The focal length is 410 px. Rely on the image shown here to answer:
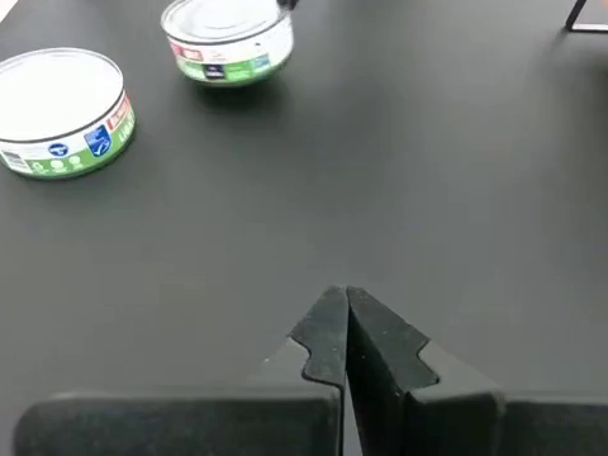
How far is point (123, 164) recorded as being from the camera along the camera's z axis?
253 mm

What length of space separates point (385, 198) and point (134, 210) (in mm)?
146

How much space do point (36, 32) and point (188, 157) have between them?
194 mm

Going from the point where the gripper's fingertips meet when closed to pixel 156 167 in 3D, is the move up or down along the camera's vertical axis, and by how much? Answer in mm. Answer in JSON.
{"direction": "up", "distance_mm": 56}

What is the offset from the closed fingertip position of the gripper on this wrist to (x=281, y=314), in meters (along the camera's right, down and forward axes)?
(-0.023, 0.023, 0.093)

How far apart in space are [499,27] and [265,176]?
0.281m

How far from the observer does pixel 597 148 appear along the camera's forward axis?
28.5 centimetres

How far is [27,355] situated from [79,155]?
0.361 feet

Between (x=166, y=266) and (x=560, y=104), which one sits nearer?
(x=166, y=266)

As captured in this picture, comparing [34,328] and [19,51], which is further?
[19,51]

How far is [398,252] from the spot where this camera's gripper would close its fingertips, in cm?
12.5

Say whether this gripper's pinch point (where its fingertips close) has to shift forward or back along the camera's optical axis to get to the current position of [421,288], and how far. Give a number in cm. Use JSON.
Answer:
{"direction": "forward", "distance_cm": 10.6}

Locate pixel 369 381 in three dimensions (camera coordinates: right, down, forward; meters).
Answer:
(0.012, 0.029, 0.076)

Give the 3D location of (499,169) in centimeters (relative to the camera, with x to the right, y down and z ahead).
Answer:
(12.9, -3.9, 26.8)

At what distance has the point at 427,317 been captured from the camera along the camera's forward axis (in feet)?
0.674

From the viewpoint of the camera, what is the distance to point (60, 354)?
186 mm

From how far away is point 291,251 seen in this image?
22.3 cm

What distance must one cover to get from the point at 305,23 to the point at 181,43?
0.465 feet

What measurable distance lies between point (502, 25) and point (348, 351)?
1.310 feet

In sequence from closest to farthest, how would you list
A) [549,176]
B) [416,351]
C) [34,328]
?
[416,351] → [34,328] → [549,176]

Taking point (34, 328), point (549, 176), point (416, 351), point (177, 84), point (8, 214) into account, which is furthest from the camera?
point (177, 84)

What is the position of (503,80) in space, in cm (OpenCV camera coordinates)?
(16.0, -11.8, 32.6)

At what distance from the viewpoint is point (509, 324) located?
0.674 ft

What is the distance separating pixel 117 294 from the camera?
204mm

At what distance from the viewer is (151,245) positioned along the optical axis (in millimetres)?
221

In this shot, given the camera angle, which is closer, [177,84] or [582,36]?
[177,84]

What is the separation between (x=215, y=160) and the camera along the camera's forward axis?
0.259 meters
